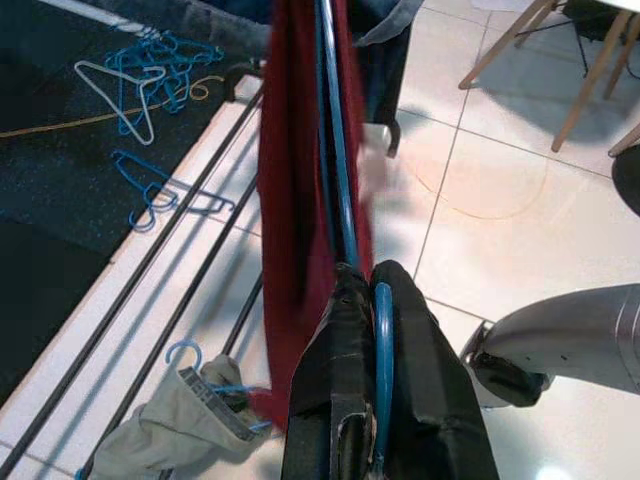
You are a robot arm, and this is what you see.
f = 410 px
Query: At what distance from the camera does the point at (225, 137) appear (inches)? Digits only.
Result: 38.8
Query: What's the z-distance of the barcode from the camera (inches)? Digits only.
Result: Not in frame.
Query: Depth to the point at (456, 391), please. Use inches. Digits only.
Result: 2.5
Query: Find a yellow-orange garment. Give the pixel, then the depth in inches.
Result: Not in frame.
